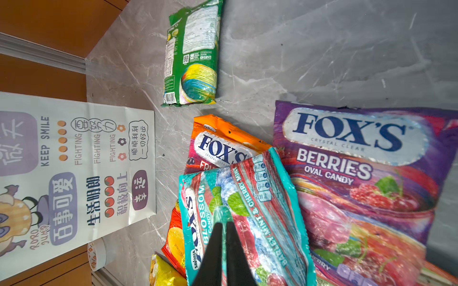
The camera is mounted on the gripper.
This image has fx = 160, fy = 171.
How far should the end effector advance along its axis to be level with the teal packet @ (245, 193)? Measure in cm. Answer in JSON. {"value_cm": 5.7}
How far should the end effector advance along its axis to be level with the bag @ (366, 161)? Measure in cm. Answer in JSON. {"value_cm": 4.0}
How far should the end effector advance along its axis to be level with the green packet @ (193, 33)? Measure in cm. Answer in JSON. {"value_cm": 21.9}
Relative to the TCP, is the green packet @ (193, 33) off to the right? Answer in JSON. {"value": false}
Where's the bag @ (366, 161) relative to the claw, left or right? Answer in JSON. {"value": "right"}
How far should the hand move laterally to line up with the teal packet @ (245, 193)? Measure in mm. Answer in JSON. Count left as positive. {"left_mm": -23}
